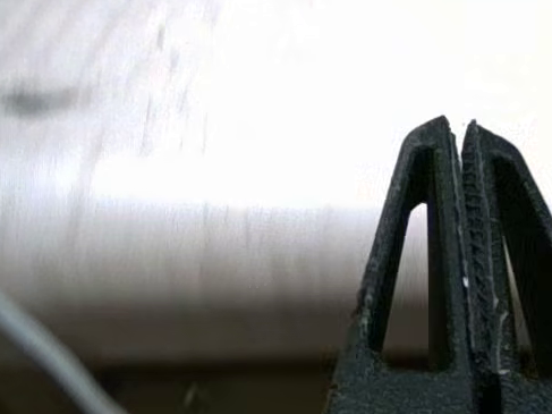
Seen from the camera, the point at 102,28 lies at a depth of 27.4 cm.
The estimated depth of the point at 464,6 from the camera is 26.6 cm.
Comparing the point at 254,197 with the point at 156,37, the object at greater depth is the point at 156,37.
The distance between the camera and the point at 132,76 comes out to 25.4 cm.
